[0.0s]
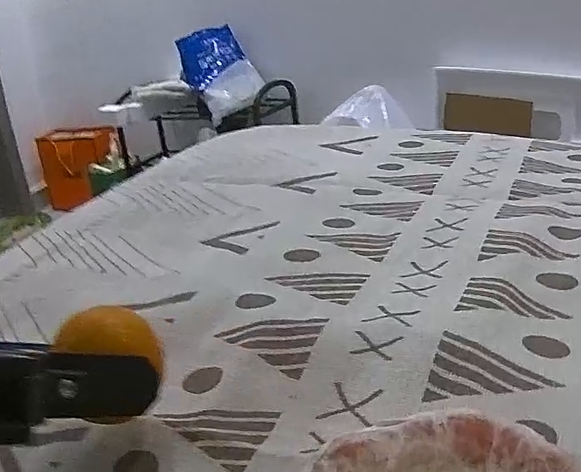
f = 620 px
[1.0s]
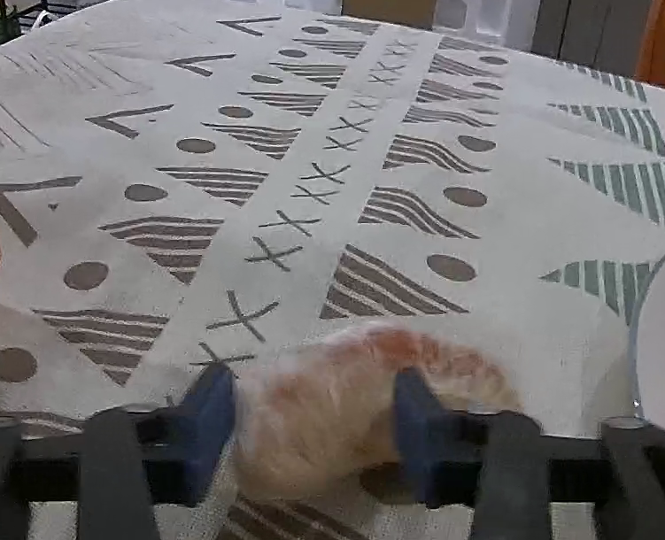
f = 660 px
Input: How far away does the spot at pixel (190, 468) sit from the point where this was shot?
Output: 91 mm.
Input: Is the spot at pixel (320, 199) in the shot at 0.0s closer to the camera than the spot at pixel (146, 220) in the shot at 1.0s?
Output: No.
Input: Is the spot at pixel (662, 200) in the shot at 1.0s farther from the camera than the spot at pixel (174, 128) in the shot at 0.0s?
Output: No.
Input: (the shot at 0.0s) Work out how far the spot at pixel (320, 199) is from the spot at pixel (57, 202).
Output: 2457 mm.
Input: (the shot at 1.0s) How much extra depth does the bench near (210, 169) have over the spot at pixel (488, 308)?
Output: 55 mm.
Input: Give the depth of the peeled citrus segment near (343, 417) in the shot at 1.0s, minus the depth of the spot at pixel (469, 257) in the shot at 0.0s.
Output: -150 mm.
